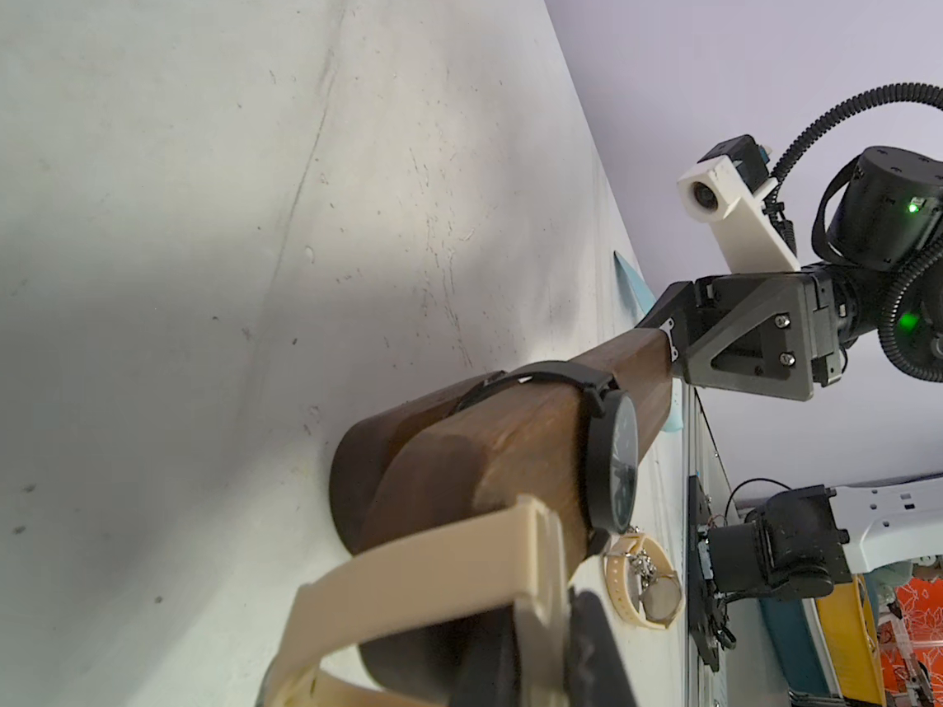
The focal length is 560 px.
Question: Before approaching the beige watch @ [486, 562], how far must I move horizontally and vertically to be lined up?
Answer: Approximately 0.009 metres to the left and 0.020 metres up.

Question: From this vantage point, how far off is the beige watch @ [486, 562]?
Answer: Its depth is about 0.081 metres.

